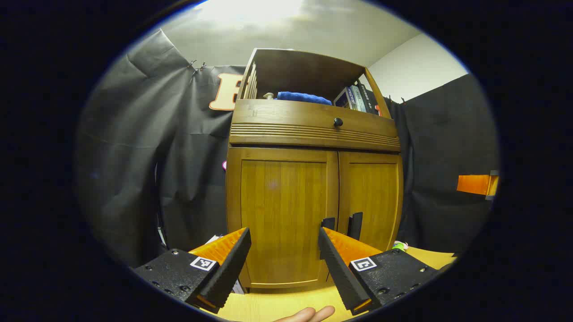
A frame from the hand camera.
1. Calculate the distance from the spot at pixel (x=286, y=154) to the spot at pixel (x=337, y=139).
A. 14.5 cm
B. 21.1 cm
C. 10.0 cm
A
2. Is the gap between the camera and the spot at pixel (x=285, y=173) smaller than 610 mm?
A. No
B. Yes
B
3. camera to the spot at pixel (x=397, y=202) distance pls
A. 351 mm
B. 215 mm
A
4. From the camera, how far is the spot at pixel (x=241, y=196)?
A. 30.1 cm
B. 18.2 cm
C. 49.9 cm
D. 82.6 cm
A
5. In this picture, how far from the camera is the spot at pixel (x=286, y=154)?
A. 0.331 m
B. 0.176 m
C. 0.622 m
A
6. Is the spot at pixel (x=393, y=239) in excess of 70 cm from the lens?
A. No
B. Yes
A
